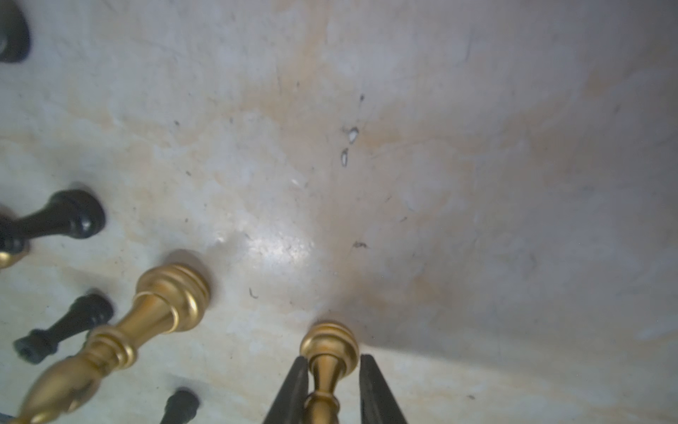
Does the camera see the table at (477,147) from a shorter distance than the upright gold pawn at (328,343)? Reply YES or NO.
YES

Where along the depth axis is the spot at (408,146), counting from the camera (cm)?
7.6

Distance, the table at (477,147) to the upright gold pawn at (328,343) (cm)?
8.5

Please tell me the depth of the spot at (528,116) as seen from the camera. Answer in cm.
6.9

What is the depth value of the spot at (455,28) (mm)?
65

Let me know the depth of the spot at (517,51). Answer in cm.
6.5

